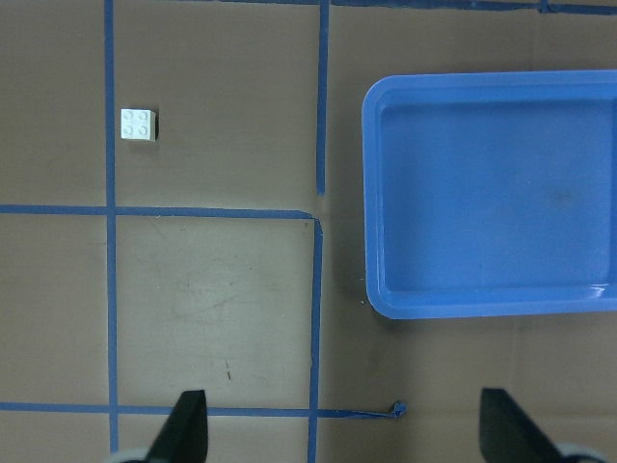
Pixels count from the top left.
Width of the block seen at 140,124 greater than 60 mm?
Nope.

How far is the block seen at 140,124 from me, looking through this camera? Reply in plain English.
In this image, the depth of the block seen at 140,124 is roughly 19.5 in.

